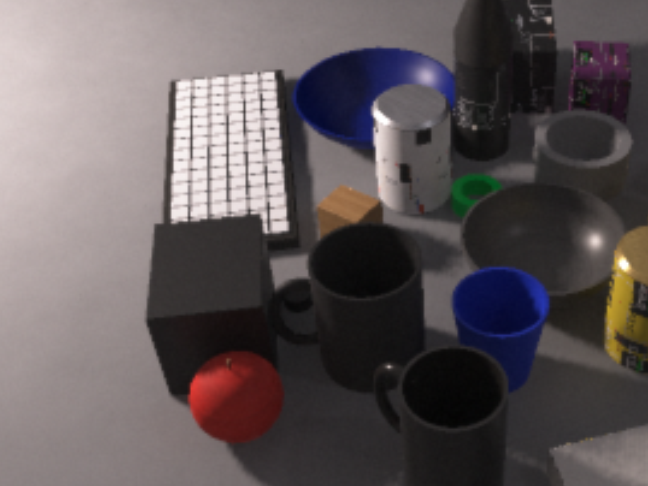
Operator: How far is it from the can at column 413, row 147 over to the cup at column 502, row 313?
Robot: Approx. 19.3 centimetres.
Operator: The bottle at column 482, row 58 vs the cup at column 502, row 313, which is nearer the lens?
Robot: The cup.
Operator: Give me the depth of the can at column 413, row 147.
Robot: Approx. 90.8 centimetres.
